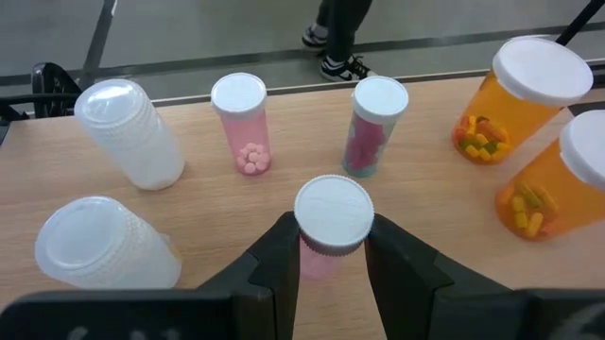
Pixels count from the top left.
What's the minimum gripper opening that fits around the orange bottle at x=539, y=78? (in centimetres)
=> 4.1 centimetres
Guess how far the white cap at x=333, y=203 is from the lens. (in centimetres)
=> 9.5 centimetres
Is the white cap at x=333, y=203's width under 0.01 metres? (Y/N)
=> N
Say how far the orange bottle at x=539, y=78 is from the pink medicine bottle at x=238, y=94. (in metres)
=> 0.146 metres
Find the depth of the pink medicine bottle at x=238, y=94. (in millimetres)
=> 143 millimetres
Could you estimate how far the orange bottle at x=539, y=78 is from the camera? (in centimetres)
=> 14.8 centimetres
